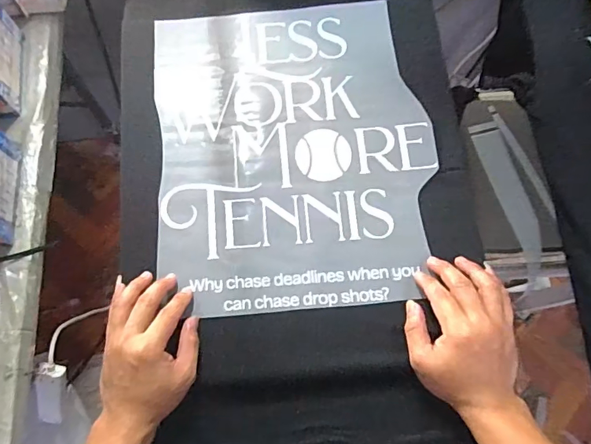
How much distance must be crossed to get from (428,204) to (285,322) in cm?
20.9

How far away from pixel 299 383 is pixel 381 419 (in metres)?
0.091

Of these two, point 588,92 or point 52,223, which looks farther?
point 52,223

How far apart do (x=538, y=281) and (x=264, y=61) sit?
1.120m

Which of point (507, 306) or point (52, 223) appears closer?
point (507, 306)

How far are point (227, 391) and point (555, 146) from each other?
0.530 m

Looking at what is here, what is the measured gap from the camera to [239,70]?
580mm

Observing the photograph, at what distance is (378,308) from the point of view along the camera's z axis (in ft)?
1.625

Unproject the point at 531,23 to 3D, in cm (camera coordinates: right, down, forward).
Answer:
(31.9, -26.9, 66.1)

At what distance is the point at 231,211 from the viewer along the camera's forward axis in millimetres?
525

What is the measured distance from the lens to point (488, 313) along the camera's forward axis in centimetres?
45.4

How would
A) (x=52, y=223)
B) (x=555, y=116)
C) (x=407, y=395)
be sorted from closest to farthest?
(x=407, y=395), (x=555, y=116), (x=52, y=223)

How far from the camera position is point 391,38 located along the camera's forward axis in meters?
0.596

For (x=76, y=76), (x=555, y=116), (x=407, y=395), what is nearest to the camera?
(x=407, y=395)

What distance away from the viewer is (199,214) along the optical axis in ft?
1.717

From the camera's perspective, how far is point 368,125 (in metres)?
0.561

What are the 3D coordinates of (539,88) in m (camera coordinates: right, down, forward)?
(0.330, -0.181, 0.658)

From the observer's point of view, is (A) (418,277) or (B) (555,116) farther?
(B) (555,116)

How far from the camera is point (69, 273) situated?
4.308ft

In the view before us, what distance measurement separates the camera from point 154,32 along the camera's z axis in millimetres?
595

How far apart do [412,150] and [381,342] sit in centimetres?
22.6

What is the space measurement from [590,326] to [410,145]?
1.034 ft

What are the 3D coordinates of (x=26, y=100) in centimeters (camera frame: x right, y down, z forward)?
(-43.0, -19.4, 71.1)
